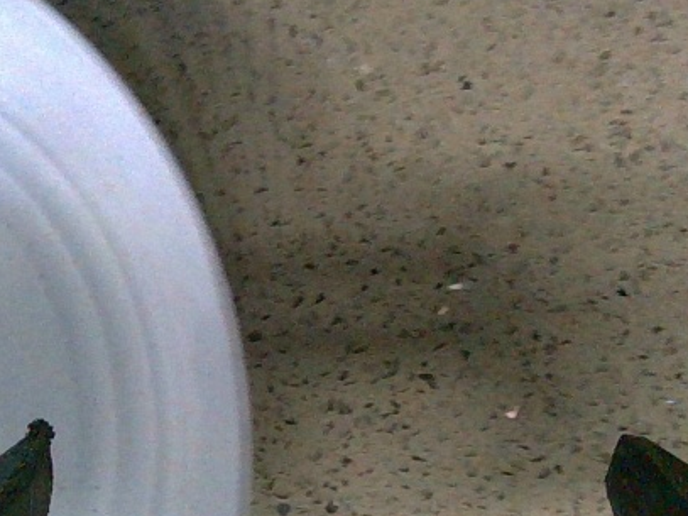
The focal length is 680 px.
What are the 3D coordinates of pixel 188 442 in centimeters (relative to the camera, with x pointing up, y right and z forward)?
(-3.6, -3.0, 12.8)

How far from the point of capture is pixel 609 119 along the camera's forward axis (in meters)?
0.17

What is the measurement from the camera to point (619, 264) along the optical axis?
0.16 m

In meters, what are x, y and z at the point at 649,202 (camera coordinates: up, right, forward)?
(0.013, 0.070, 0.165)

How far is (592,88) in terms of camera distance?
169 millimetres

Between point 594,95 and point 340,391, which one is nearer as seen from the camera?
point 340,391

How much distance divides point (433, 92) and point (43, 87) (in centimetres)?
8.8

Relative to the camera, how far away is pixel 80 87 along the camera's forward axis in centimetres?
13.1

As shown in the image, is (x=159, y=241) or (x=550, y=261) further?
(x=550, y=261)

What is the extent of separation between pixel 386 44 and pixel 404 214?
4.2cm

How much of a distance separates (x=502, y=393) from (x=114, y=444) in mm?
85

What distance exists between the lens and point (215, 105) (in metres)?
0.16

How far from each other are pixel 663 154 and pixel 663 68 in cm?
2.2

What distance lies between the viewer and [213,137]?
156 mm

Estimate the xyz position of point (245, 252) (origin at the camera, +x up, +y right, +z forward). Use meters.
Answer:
(0.001, -0.022, 0.151)

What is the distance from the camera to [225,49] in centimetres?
16.1

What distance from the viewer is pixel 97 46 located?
0.517 ft

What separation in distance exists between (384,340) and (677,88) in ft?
0.30

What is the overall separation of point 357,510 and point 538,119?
0.10 metres

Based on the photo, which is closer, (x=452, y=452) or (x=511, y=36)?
(x=452, y=452)

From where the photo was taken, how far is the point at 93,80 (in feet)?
0.43
